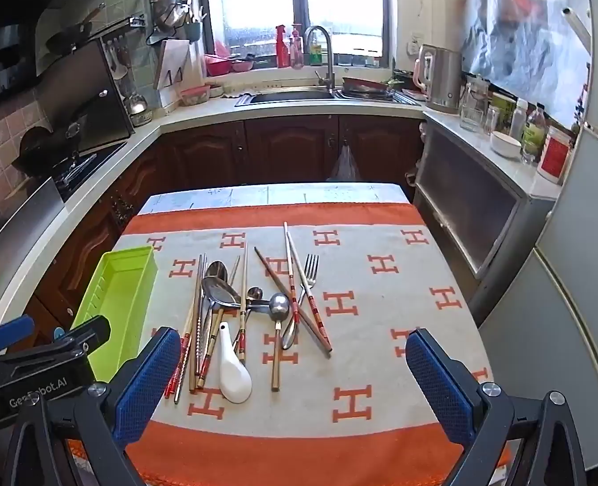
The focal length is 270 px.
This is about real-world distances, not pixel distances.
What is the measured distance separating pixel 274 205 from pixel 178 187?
73.6 cm

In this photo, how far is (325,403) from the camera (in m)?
0.28

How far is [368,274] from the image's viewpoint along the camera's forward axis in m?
0.43

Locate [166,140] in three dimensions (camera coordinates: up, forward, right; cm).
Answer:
(42.7, 97.2, -54.1)

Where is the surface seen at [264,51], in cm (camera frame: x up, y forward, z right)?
(112.4, 130.0, -19.6)

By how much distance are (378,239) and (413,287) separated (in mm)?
125

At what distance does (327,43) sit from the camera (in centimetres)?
109.7

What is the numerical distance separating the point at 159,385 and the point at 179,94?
146.2 cm

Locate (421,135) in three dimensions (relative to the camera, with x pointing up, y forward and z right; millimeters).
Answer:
(455, 997, 511)

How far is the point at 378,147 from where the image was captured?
1058mm

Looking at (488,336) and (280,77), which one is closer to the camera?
(488,336)

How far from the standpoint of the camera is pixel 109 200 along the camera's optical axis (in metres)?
0.65

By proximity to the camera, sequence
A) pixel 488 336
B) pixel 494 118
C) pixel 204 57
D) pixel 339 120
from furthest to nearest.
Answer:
pixel 204 57 > pixel 339 120 > pixel 494 118 > pixel 488 336

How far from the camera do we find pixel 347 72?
1.30m

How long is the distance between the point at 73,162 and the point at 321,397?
40.13 inches

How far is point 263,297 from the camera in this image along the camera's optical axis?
405 mm

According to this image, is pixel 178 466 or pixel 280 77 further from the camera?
pixel 280 77

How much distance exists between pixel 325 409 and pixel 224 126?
3.283ft

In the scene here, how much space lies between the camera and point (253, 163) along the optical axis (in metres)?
1.08

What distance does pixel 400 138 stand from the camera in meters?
1.03

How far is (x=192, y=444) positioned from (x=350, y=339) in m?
0.24

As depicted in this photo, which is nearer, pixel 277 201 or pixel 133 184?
pixel 277 201

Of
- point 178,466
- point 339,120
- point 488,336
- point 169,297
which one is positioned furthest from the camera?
point 339,120
